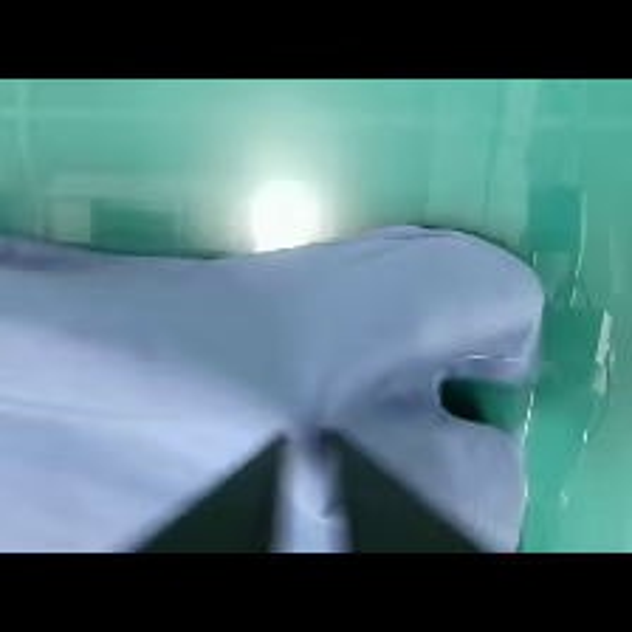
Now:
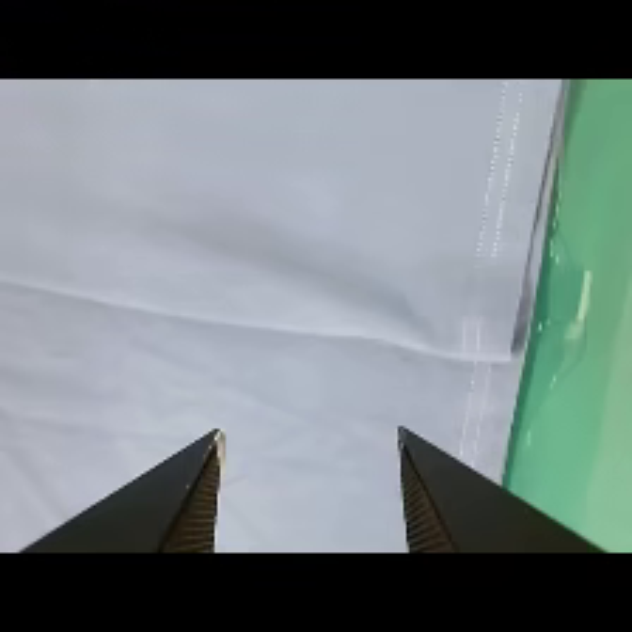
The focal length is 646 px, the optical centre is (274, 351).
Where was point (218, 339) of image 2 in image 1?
hidden
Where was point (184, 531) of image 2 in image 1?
on the gripper
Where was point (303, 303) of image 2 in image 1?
hidden
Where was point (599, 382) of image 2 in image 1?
out of view
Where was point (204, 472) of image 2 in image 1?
on the gripper
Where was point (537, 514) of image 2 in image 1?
on the gripper
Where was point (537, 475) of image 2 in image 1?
out of view
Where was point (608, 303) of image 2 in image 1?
out of view
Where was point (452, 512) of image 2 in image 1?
on the gripper
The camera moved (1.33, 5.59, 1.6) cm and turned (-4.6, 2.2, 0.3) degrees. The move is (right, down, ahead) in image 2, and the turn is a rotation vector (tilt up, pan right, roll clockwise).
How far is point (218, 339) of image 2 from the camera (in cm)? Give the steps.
In image 1: hidden, so can't triangulate
Depth: about 35.0 cm
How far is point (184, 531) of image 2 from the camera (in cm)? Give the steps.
In image 1: it moves with the camera, so can't triangulate
Depth: about 13.3 cm
